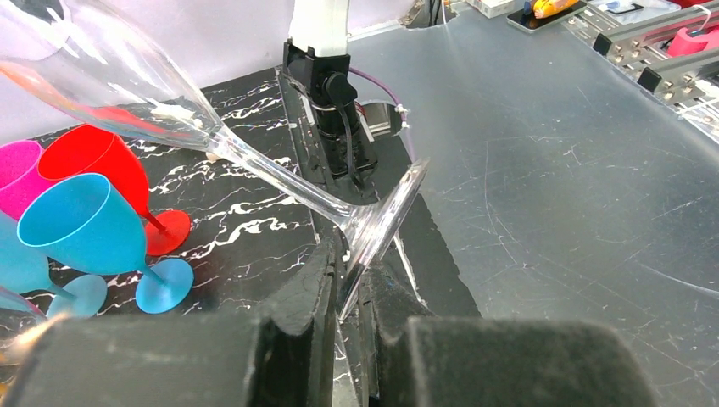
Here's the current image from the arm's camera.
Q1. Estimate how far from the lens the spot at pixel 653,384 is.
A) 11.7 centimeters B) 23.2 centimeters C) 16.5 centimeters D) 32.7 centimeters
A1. D)

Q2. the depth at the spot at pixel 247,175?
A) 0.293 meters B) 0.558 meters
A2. B)

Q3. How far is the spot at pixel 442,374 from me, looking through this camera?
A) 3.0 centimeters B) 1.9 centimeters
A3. A)

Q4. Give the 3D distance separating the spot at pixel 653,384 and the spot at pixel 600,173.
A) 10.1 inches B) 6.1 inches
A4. A)

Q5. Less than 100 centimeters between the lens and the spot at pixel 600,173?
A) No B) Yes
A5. B)

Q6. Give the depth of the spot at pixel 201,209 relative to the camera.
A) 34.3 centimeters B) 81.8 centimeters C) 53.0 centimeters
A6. C)

